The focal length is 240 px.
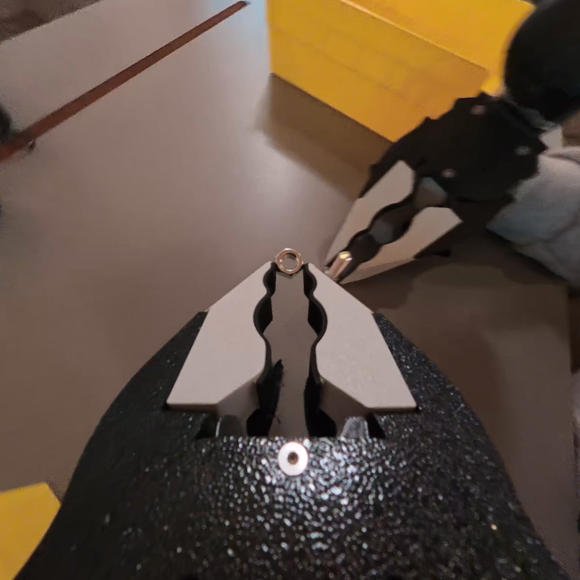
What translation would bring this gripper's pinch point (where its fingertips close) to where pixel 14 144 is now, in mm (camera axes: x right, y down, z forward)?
(-289, -137, 103)

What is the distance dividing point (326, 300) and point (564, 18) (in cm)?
13.7

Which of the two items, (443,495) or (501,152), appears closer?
(443,495)

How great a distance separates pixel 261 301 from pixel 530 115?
19.6 centimetres

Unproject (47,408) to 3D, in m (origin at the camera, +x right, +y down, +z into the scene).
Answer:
(-0.167, 0.082, 0.168)

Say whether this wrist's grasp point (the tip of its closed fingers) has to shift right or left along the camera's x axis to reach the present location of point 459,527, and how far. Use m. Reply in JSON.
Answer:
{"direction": "right", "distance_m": 0.029}

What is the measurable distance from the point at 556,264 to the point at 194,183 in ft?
1.268

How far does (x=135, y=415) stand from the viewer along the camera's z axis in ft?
0.199

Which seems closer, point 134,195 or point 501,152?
point 501,152

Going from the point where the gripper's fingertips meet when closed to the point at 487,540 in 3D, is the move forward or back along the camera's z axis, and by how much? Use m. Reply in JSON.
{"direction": "back", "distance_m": 0.112}

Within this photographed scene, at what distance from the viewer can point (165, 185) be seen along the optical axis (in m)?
0.258

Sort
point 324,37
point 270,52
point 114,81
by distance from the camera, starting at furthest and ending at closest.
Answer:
point 270,52, point 114,81, point 324,37

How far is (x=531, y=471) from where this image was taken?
0.182 meters

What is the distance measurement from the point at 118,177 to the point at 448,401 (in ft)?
1.073

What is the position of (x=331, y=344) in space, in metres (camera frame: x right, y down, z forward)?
(0.014, 0.018, 0.082)

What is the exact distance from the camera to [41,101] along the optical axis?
288 millimetres

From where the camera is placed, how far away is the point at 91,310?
0.648 feet

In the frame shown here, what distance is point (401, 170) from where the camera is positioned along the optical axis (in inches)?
7.51

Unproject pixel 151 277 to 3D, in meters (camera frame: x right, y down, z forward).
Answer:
(-0.122, -0.011, 0.214)

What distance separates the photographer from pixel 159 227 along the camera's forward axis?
0.236 m

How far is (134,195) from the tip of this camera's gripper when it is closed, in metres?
0.202

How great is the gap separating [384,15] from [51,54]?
483mm

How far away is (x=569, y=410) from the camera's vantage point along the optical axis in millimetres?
204

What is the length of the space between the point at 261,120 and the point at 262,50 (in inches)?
6.98

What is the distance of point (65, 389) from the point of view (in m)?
0.173

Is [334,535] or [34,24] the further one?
[34,24]

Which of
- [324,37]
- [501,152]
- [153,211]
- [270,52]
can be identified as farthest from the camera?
[270,52]
